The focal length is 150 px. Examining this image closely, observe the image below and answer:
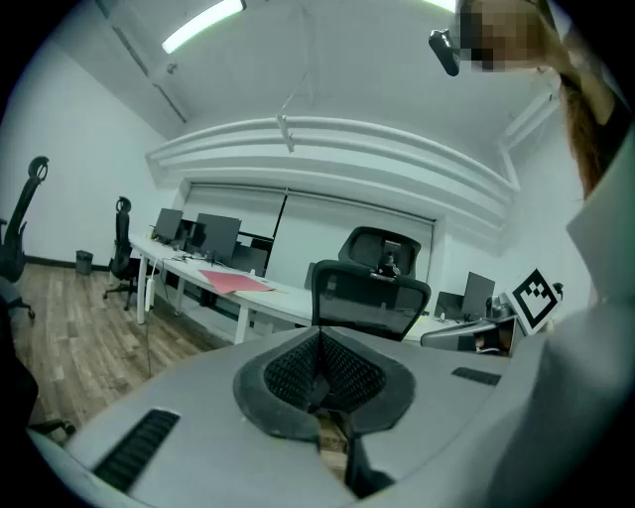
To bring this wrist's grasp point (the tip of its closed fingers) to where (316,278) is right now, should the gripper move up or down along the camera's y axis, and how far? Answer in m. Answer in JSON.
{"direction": "down", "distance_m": 0.050}

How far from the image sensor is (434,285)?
127.7cm

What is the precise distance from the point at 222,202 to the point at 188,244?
785mm

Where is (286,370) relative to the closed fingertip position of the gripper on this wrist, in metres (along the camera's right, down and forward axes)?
(-0.026, 0.011, -0.041)

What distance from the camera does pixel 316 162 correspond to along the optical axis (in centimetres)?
139.2

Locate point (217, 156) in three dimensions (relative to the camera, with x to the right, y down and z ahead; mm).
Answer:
(-1322, -1266, 1528)

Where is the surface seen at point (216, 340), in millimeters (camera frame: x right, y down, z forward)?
(-1038, 885, 1217)

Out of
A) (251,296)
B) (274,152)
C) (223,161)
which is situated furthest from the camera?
(223,161)

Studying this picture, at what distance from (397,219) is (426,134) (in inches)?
37.87

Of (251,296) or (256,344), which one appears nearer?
(256,344)

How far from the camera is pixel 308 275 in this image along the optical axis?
1.272m

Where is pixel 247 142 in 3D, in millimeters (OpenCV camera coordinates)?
(-738, -1142, 1246)

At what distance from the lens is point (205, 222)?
49.99 inches

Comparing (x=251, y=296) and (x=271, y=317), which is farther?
(x=271, y=317)

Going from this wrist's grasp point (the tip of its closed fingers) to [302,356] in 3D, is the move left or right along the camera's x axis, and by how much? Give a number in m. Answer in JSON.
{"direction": "left", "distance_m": 0.019}

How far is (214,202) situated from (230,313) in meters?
1.538

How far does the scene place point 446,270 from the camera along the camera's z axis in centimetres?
121.1

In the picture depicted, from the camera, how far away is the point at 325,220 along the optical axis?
5.266ft

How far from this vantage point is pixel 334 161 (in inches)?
52.95

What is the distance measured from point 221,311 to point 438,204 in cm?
292.4

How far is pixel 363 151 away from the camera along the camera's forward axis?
1122mm

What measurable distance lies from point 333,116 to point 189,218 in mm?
2367

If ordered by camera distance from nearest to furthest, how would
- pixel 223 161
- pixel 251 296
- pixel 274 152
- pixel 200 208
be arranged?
pixel 251 296
pixel 274 152
pixel 223 161
pixel 200 208

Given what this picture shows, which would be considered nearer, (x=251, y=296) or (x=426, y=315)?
(x=251, y=296)

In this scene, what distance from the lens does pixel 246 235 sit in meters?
1.706

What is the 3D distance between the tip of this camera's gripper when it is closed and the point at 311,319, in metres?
0.627

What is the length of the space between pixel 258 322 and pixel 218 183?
6.423 ft
